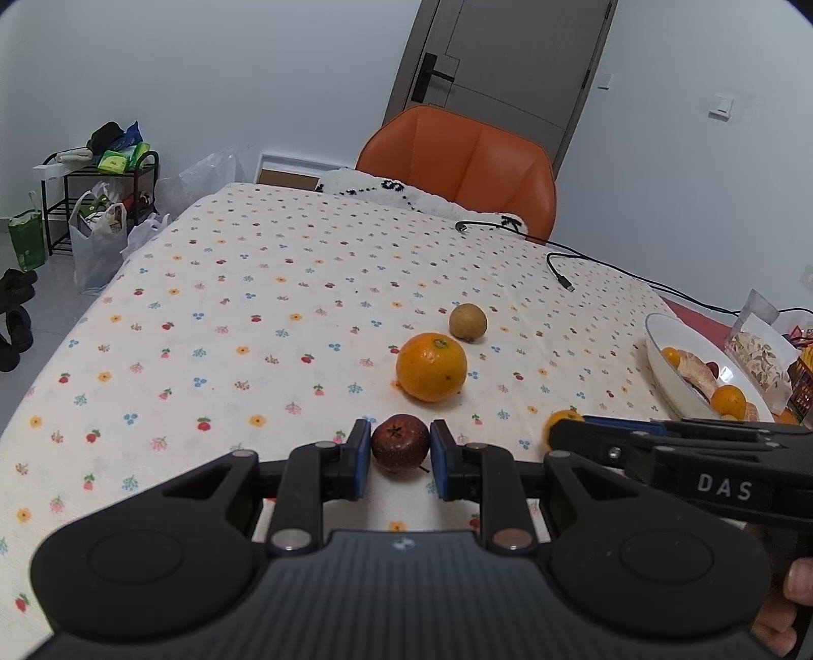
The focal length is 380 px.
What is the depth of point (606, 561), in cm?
4.8
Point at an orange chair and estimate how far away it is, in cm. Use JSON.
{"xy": [473, 163], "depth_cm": 85.3}
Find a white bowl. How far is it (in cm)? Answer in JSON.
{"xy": [661, 376], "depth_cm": 27.8}
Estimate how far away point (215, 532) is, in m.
0.056
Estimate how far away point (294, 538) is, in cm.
6.0
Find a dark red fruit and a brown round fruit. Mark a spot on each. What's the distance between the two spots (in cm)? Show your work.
Dark red fruit: pixel (400, 443), depth ≈ 14.1 cm
Brown round fruit: pixel (468, 321), depth ≈ 26.3 cm
Offset across the image ≈ 7.0 cm
Depth offset = 26.3 - 14.1 = 12.2 cm
Straight-line distance = √(offset across the image² + depth offset²) = √(7.0² + 12.2²) = 14.1 cm
